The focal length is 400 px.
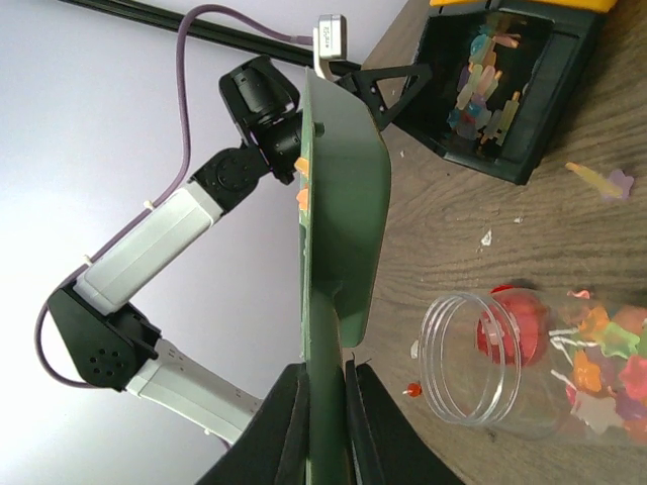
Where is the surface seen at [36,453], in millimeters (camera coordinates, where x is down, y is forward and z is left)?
(397, 735, 536)

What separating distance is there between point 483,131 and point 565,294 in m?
0.176

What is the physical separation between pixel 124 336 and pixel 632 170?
48.5 centimetres

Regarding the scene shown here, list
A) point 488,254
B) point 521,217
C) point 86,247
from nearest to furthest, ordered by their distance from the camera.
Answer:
point 521,217, point 488,254, point 86,247

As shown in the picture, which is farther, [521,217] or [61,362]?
[61,362]

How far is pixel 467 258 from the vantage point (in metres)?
0.404

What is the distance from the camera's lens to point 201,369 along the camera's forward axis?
51.2 centimetres

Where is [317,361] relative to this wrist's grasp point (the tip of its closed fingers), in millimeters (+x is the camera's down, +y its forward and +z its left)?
(-8, -7, 2)

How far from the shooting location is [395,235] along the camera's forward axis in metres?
0.581

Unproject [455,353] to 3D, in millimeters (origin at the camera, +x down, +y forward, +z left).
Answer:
(56, 199, -68)

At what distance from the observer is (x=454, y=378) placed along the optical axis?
0.197 metres

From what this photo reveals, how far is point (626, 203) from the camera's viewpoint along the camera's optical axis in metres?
0.250

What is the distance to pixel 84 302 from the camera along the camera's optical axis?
42.7 centimetres

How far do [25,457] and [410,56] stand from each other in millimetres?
996

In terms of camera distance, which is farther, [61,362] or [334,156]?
[61,362]

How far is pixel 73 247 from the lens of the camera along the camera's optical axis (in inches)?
30.38

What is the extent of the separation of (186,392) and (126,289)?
0.148 meters

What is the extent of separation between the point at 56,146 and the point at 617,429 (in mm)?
940

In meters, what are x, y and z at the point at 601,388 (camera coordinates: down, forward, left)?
(0.080, 0.215, -0.154)

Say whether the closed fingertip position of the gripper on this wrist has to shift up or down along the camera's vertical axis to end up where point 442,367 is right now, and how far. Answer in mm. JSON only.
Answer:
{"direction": "down", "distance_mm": 30}

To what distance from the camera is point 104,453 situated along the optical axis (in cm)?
76.5

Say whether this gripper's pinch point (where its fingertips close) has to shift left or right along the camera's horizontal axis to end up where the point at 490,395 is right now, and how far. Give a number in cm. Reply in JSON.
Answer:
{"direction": "right", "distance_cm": 7.3}

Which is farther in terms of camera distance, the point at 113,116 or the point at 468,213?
the point at 113,116

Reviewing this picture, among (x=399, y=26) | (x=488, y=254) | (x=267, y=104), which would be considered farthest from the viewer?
(x=399, y=26)

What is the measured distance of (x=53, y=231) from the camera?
76.4 centimetres

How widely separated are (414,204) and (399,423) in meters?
0.495

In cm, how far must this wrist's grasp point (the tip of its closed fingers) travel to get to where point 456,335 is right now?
12.4
